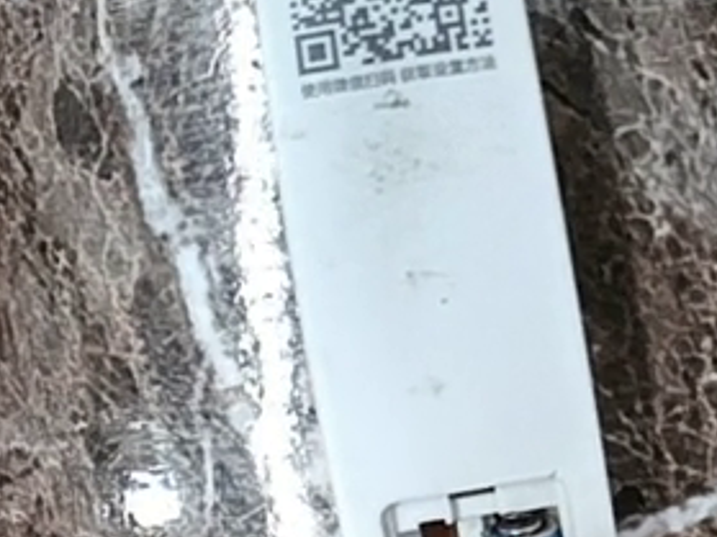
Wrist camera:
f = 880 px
Question: Check if the surface at column 579, row 489 is closer to camera than the surface at column 173, row 420.
Answer: yes

Question: depth from camera for the surface at column 91, row 201
Answer in millimeters. Roughly is fine. Tell me briefly.
Answer: About 147mm.

Question: How far is the surface at column 620, row 101 from me, looking through this camera in millimeters? Roughly is fine. Tell me briefly.
Answer: Approximately 125mm.

Question: Is the camera closer to the surface at column 55, row 330 than to the surface at column 343, row 304?
Answer: no

Question: From where this photo was taken, how far away is the surface at column 114, row 489 in millimeters? Roughly is fine. Tell me briefly.
Answer: I'd estimate 147mm.

